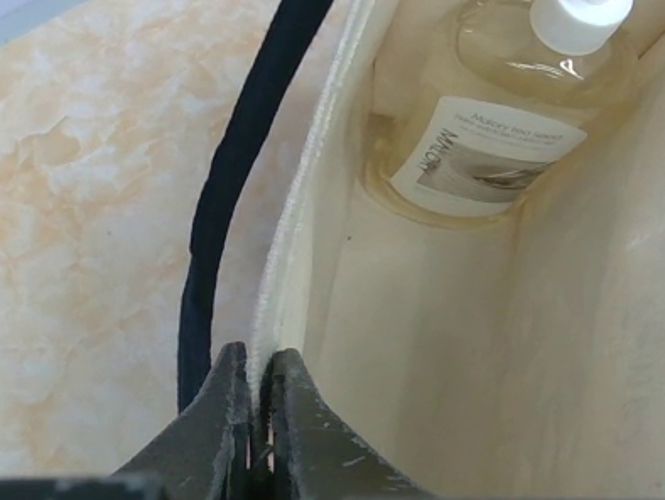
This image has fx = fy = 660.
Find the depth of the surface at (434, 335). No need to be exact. 385 mm.
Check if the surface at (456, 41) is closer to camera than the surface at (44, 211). Yes.
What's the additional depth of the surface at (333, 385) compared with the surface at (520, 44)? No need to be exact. 95 mm.
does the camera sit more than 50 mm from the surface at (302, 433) Yes.
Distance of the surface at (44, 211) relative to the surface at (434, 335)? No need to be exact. 238 mm.
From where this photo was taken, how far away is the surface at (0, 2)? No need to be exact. 412 mm.
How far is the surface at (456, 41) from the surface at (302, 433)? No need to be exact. 228 mm.
